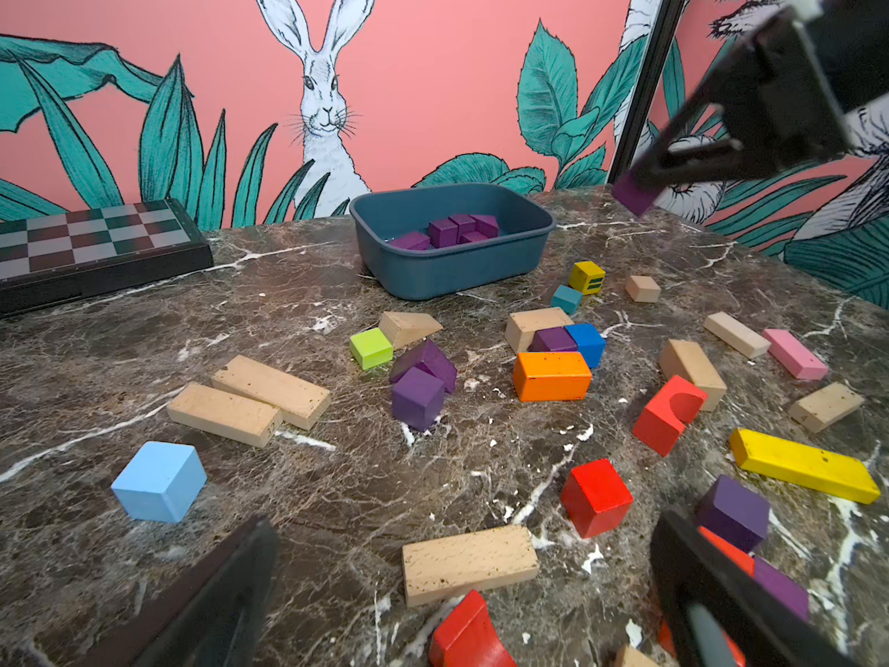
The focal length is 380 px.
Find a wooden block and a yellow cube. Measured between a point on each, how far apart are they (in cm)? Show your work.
Wooden block: at (488, 558), depth ≈ 21.4 cm
Yellow cube: at (587, 277), depth ≈ 46.1 cm
Offset in the image plane ≈ 21.7 cm
Depth offset = 46.1 - 21.4 = 24.7 cm
Distance = sqrt(offset in the image plane^2 + depth offset^2) = sqrt(21.7^2 + 24.7^2) = 32.9 cm
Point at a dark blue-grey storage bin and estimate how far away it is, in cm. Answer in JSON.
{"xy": [419, 275], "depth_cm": 40.9}
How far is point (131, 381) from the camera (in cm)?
30.0
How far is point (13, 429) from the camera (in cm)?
25.8
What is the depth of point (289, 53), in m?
0.490
